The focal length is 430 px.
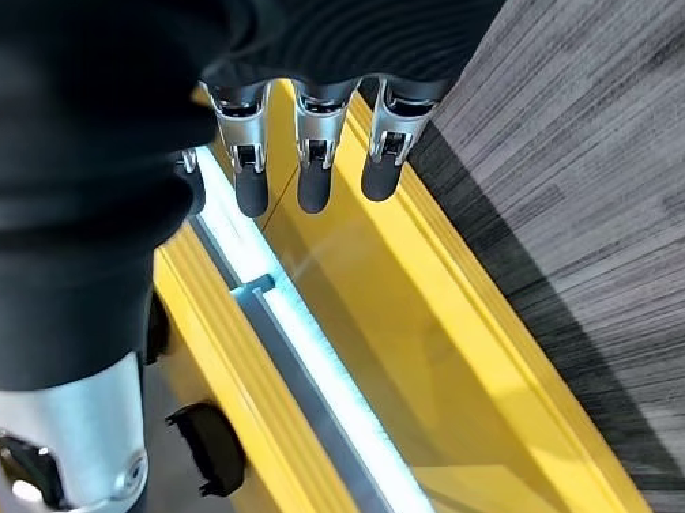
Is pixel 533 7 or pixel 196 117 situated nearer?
pixel 196 117

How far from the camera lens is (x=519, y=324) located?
0.646 metres

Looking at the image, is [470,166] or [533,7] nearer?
[533,7]

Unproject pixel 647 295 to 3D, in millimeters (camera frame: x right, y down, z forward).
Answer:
(438, 59, 672)

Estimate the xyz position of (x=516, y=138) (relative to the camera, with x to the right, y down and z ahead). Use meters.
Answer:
(0.274, -0.187, 0.732)

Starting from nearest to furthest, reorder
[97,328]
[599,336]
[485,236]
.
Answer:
[97,328], [599,336], [485,236]

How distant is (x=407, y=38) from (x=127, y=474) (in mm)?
98

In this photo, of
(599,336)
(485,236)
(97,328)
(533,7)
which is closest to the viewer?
(97,328)

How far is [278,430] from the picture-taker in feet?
1.385

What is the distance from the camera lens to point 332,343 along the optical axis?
993mm

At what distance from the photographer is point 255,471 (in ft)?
1.674

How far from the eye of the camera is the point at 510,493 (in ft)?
2.401

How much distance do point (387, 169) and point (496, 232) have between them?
0.695 m

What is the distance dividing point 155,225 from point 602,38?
709 millimetres

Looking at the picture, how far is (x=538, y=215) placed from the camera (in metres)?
0.747

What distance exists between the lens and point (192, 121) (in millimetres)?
61

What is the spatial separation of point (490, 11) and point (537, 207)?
720 mm

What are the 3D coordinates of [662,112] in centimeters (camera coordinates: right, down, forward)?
(39.5, -17.8, 59.0)

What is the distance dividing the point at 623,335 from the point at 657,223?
186mm

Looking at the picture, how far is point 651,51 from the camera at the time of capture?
0.576 meters

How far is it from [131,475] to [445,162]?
826 millimetres

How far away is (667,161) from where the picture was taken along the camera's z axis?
0.602 metres

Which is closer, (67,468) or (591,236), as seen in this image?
(67,468)
